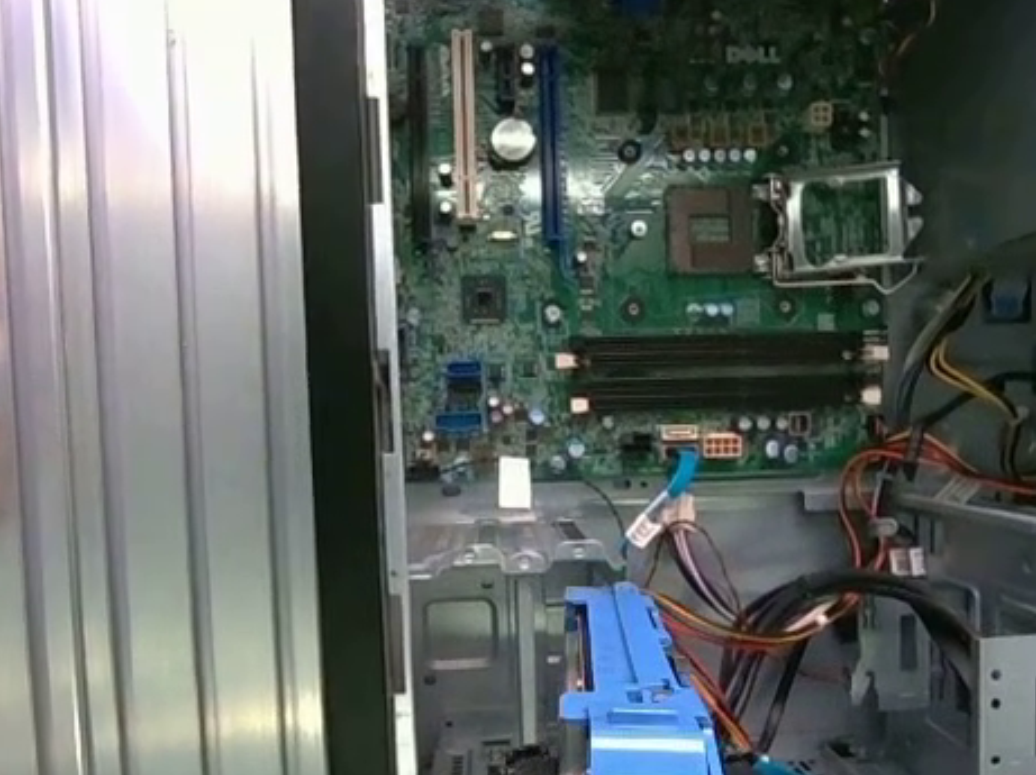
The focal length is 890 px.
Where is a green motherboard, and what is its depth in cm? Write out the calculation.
Pixel: (596, 326)
Opposite edges: (637, 7), (637, 472)
Size in pixels = 472 - 7 = 465 px
Physical size ≈ 22.1 cm
Distance from the camera = focal length · physical size / size in pixels = 890 · 22.1 / 465 = 42.3 cm
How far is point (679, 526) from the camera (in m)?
0.429
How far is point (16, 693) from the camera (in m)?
0.431
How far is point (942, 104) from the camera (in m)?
0.387
